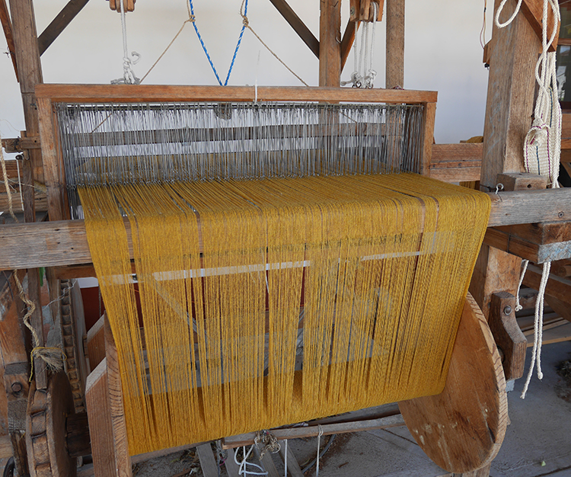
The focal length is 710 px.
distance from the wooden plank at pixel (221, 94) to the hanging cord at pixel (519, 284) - 0.95 m
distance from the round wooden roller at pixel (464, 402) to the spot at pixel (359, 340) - 0.31 m
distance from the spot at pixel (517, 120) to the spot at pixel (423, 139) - 0.29 m
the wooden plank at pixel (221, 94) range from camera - 1.80 m
